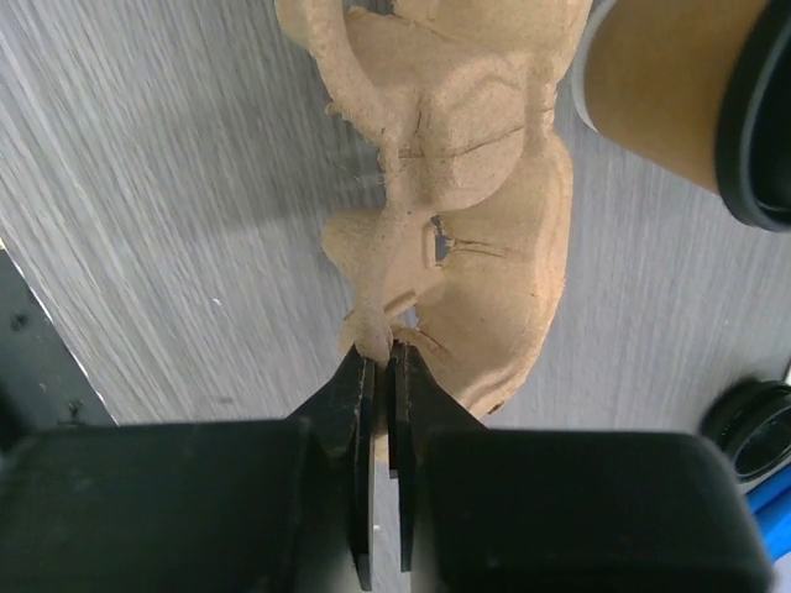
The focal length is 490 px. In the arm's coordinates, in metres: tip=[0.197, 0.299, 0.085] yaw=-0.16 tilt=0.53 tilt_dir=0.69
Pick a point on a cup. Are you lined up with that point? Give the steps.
Cup: at (682, 80)
Going straight down, the gripper lands at: (331, 266)
Error right in the image: about 0.097 m
Error up in the image: about 0.076 m
Image right, in the arm's axes = (cos(yaw), sin(yaw)) = (cos(-0.16), sin(-0.16)) = (0.987, -0.159)
Image up, in the arm's axes = (-sin(yaw), cos(yaw)) = (0.159, 0.987)
Move = error right * image right + error up * image up = 0.097 * (0.987, -0.159) + 0.076 * (0.159, 0.987) = (0.108, 0.060) m
Target = tip + move = (0.197, 0.299) + (0.108, 0.060) = (0.305, 0.359) m
Distance to move = sqrt(0.108^2 + 0.060^2) = 0.124 m
Lined up (within 0.02 m)? 0.124 >= 0.02, so no
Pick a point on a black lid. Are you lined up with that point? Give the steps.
Black lid: at (754, 129)
Going straight down, the gripper lands at: (331, 266)
Error right in the image: about 0.096 m
Error up in the image: about 0.066 m
Image right, in the arm's axes = (cos(yaw), sin(yaw)) = (cos(-0.16), sin(-0.16)) = (0.987, -0.159)
Image up, in the arm's axes = (-sin(yaw), cos(yaw)) = (0.159, 0.987)
Move = error right * image right + error up * image up = 0.096 * (0.987, -0.159) + 0.066 * (0.159, 0.987) = (0.105, 0.050) m
Target = tip + move = (0.197, 0.299) + (0.105, 0.050) = (0.302, 0.349) m
Distance to move = sqrt(0.105^2 + 0.050^2) = 0.116 m
Lined up (within 0.02 m)? 0.116 >= 0.02, so no
